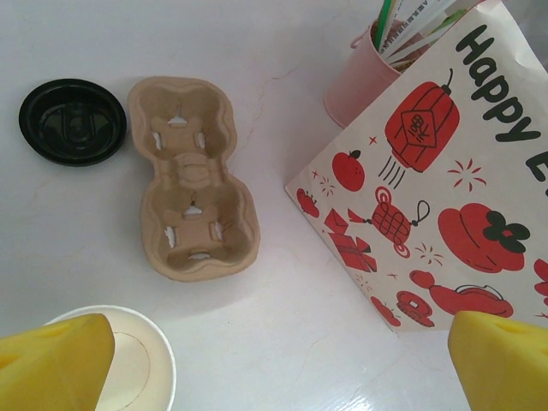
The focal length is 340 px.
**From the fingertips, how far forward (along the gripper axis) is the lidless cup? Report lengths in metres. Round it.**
Roughly 0.13m ahead of the tips.

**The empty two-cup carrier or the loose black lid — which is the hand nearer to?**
Go with the empty two-cup carrier.

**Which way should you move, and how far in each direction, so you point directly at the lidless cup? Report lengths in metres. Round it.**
0.12m to the left and 0.17m down to line up with the lidless cup.

